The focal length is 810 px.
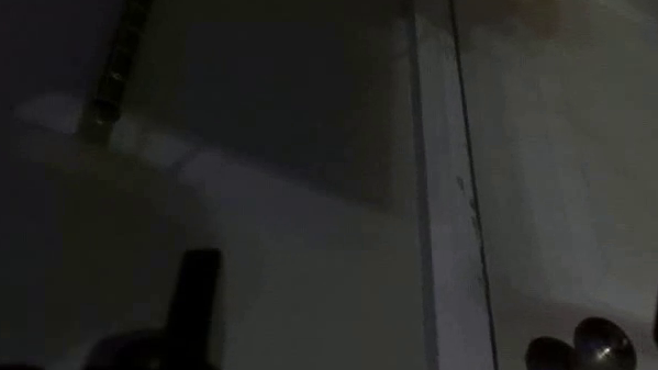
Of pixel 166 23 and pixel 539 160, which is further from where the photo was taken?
pixel 539 160

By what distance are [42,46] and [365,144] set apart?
265 mm

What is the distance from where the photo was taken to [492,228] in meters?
0.699

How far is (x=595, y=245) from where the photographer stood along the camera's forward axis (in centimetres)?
77.1

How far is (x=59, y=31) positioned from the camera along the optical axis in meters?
0.566

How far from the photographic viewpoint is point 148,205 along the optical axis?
1.703ft

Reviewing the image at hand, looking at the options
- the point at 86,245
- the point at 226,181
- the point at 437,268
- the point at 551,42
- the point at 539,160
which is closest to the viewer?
the point at 86,245

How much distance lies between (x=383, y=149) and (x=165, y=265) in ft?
0.819

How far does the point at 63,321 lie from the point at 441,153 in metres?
0.387

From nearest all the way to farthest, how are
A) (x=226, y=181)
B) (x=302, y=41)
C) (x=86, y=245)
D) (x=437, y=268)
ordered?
(x=86, y=245) → (x=226, y=181) → (x=437, y=268) → (x=302, y=41)

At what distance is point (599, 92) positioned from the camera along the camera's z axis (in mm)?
970

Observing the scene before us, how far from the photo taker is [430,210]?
66.5 cm

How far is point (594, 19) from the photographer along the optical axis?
3.586 ft

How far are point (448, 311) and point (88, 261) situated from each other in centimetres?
27.3

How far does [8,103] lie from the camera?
0.508 meters

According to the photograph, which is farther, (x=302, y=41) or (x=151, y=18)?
(x=302, y=41)

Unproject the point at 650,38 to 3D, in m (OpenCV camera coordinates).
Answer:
(0.451, -0.205, 1.161)

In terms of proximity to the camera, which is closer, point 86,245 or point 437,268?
point 86,245

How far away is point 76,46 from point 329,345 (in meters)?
0.274

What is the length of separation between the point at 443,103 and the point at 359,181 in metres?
0.172

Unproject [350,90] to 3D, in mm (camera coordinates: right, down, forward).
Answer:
(19, -82, 709)

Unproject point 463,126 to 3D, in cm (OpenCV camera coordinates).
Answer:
(12.5, -5.4, 76.7)

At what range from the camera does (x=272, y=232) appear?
562mm
